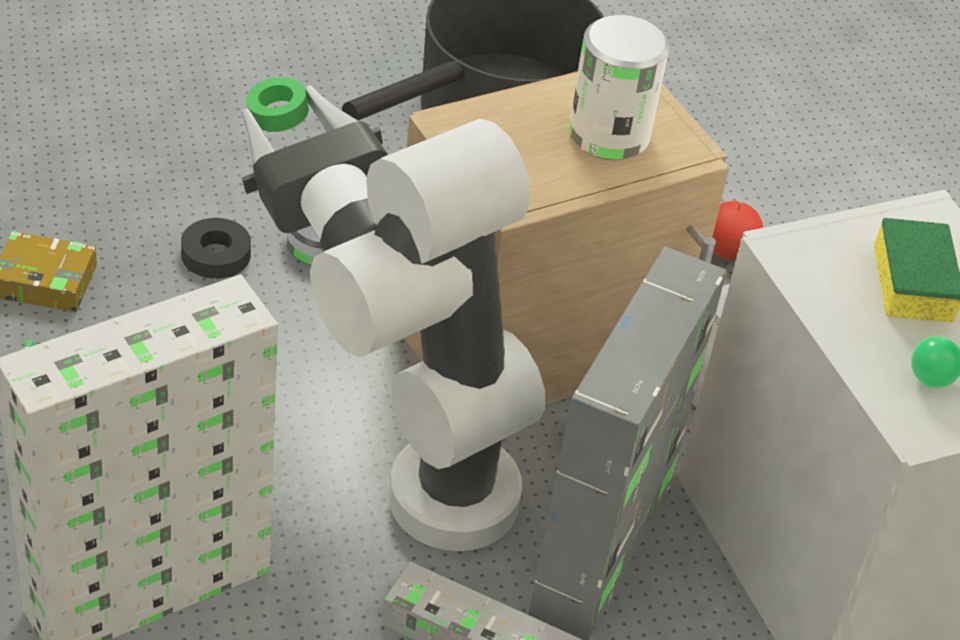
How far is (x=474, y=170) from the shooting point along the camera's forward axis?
148.0 centimetres

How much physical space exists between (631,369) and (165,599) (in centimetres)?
44.4

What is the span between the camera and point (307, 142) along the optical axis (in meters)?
1.619

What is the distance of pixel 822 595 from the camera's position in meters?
1.549

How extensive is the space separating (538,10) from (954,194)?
1.675 feet

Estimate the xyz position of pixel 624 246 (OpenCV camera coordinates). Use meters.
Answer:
(0.130, -0.066, 1.701)

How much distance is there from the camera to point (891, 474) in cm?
141.0

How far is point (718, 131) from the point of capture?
2143 mm

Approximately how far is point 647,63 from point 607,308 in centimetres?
25.2

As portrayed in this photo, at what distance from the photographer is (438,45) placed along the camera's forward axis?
6.604 feet

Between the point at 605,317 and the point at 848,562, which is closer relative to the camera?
the point at 848,562

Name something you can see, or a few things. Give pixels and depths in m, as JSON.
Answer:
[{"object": "box", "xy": [142, 461], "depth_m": 1.445}]

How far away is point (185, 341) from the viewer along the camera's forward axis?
1.404m

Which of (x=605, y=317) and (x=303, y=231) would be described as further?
(x=303, y=231)

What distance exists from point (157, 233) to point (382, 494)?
1.332ft

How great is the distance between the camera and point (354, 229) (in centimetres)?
153.1

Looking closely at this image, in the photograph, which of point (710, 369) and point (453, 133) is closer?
point (453, 133)

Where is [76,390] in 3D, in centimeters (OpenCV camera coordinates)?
(-29.0, 5.1, 135.9)
